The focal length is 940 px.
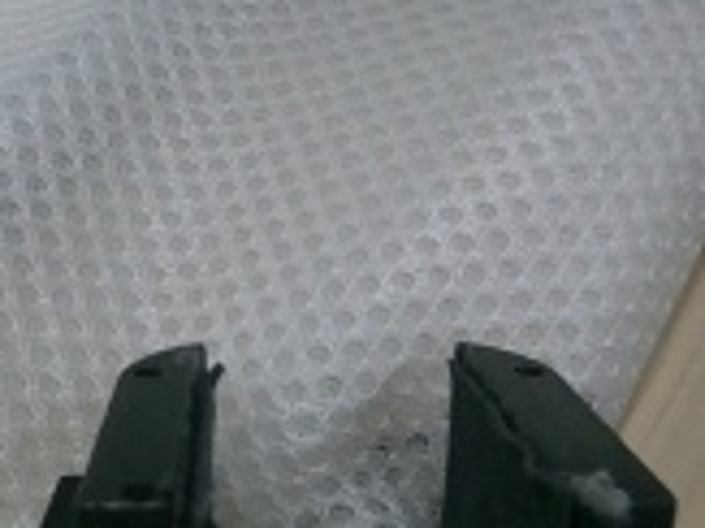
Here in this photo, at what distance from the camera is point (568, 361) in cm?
11.0

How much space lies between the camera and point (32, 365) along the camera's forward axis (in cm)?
10.5

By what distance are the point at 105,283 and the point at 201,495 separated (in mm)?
43

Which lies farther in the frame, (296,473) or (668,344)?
(668,344)

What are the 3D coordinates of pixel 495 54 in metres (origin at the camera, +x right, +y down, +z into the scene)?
(0.021, -0.031, 0.148)

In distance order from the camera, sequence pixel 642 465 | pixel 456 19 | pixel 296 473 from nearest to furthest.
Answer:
pixel 642 465 < pixel 296 473 < pixel 456 19

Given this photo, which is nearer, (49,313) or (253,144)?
(49,313)

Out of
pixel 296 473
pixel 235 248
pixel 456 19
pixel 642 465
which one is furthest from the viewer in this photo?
pixel 456 19

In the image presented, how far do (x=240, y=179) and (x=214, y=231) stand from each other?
0.011 meters

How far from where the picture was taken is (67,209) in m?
0.122

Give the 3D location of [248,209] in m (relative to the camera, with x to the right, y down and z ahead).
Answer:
(-0.014, -0.007, 0.127)

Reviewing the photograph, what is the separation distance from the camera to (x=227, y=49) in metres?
0.155

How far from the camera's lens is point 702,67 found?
0.155 metres

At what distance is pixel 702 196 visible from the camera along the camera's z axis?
14.8 cm

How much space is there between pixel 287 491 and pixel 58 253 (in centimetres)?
4.5

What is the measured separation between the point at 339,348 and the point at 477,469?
25 millimetres

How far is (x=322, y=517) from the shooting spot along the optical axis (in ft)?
0.307

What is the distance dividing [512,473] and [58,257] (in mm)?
66

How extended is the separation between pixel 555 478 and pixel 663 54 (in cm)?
10.0

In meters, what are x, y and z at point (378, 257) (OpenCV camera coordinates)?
(0.003, -0.001, 0.117)

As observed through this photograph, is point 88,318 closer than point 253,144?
Yes

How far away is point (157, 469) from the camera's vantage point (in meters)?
0.072

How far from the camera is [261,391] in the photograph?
101 mm
